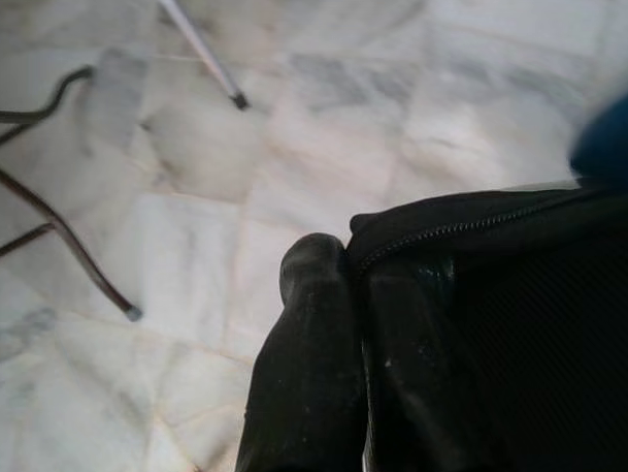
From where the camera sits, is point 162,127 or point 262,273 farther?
point 162,127

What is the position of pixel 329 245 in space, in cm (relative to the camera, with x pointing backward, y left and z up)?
(-8.6, -0.3, -0.2)

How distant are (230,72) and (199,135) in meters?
0.147

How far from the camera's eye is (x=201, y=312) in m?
0.775

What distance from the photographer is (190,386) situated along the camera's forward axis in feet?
2.475

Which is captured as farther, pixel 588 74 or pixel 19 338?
pixel 19 338

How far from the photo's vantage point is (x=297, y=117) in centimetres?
80.2

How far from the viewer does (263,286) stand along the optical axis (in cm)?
75.0

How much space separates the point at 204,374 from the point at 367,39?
70.5 cm

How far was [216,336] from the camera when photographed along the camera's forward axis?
75.8 centimetres

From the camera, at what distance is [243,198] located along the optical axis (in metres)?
0.797

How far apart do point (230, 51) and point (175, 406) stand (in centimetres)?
71.8

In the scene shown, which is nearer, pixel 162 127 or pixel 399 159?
pixel 399 159

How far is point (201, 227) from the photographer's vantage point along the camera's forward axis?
0.810 meters

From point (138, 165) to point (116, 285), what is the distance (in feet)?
0.834

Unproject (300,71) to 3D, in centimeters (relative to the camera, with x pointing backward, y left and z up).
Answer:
(-82.3, 2.6, 32.5)

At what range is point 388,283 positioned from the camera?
7.2 centimetres

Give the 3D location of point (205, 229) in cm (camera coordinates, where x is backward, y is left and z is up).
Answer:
(-80.7, 21.0, 1.1)

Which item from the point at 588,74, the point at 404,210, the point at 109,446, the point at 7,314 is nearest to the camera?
the point at 404,210

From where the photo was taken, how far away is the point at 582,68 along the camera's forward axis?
0.665m

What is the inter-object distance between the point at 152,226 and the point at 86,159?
0.244 m

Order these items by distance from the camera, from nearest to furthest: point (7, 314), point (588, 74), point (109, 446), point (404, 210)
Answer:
point (404, 210)
point (588, 74)
point (109, 446)
point (7, 314)

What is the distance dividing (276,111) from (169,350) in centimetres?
50.7
